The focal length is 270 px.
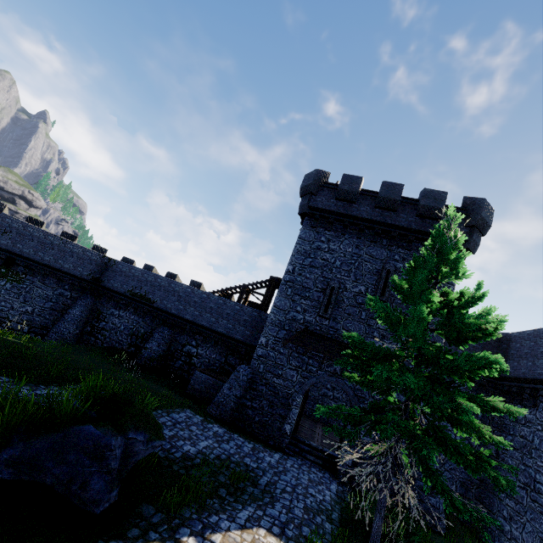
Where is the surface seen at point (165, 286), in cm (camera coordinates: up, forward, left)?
(-125, 2281, 888)

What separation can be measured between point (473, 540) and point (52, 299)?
104ft

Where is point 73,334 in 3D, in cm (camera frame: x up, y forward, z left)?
(-524, 2250, 1642)

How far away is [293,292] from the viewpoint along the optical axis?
1734cm

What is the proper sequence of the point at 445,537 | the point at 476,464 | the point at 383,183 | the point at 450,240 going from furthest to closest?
the point at 383,183 → the point at 445,537 → the point at 450,240 → the point at 476,464

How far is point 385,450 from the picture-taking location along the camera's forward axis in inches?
301

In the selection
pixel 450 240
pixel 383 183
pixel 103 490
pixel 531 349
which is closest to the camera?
pixel 103 490

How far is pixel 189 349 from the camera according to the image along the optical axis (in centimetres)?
2120

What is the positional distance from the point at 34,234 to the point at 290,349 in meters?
22.7

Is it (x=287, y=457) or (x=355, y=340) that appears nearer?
(x=355, y=340)

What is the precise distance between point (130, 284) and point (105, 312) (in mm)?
3318

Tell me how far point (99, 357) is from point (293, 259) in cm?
1451

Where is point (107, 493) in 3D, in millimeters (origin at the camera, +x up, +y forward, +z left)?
(-4705, 5758, 3482)

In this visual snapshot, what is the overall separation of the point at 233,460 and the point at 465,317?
10.0 meters

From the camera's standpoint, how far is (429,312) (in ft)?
25.1

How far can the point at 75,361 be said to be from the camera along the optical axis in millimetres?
14898

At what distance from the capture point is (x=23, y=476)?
532cm

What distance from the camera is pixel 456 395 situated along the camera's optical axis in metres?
6.03

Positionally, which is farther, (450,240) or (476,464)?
(450,240)

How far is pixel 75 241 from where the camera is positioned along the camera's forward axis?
2730 cm

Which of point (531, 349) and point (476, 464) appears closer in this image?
point (476, 464)

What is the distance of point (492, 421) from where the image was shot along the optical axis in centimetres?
1547

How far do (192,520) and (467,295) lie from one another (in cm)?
950
